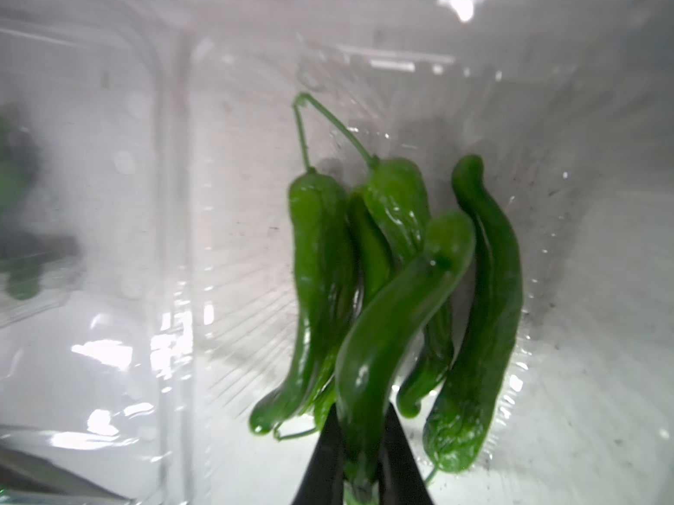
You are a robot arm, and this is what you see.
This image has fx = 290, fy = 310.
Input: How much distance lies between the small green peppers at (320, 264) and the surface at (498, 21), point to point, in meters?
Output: 0.093 meters or so.
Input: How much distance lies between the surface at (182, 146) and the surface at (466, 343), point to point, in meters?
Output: 0.149 meters or so.
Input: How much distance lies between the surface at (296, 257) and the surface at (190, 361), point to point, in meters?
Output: 0.127 meters or so.
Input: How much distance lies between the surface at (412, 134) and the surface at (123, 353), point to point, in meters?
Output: 0.215 meters or so.
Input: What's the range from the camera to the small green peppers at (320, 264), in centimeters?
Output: Looks like 9.2 centimeters.
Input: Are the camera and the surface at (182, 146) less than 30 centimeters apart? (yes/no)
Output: Yes
